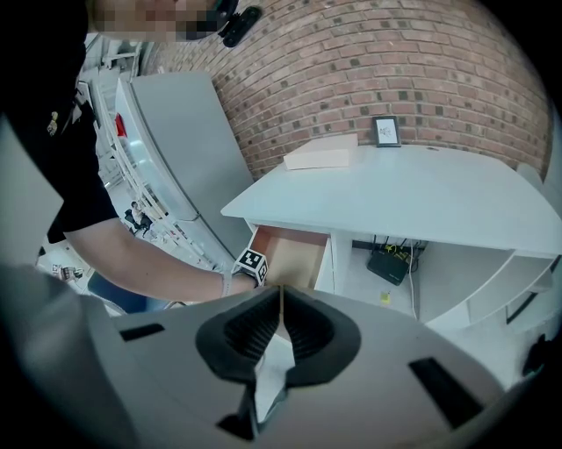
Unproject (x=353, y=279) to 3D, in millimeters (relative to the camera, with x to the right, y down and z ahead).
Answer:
(424, 331, 681)

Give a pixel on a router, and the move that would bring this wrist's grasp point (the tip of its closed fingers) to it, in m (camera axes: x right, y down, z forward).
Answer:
(390, 260), offset (0.671, 0.180, 0.546)

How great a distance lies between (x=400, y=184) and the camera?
237 mm

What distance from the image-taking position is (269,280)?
1.622 feet

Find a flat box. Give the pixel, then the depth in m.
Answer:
(320, 154), 0.405 m

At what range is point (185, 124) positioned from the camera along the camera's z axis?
0.509 meters

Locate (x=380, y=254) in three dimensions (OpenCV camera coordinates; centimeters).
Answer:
(62.9, 20.3, 70.7)

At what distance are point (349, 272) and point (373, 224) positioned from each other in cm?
66.9

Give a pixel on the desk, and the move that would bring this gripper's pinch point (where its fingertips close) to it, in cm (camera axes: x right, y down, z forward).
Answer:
(396, 193), offset (24.8, -11.3, 11.5)

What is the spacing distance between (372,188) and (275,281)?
0.437 m

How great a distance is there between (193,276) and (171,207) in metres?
0.687

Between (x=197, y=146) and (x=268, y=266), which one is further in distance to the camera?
(x=197, y=146)

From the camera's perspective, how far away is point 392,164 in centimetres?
31.7

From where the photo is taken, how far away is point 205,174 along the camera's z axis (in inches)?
26.16

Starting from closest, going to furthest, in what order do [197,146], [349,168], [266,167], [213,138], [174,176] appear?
[349,168] < [174,176] < [197,146] < [213,138] < [266,167]

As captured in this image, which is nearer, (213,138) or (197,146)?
(197,146)

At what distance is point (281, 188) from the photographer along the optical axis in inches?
15.95

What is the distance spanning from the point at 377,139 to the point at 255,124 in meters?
0.696

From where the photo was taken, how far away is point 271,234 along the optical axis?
0.562m

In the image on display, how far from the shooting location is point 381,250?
2.395 feet
